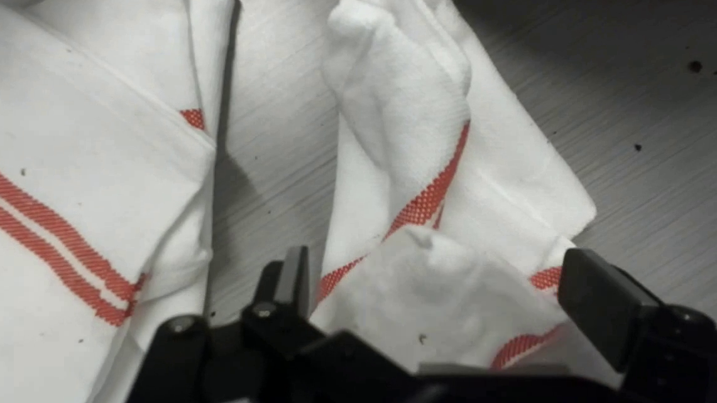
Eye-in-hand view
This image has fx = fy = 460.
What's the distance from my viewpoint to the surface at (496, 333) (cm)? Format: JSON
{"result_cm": 17.6}
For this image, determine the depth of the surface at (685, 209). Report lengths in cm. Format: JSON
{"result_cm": 22.7}
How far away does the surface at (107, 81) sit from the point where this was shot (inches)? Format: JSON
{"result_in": 7.8}
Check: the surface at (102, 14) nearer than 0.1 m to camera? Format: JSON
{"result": false}
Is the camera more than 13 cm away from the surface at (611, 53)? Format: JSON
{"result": true}
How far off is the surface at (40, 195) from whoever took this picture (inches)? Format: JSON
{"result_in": 8.1}
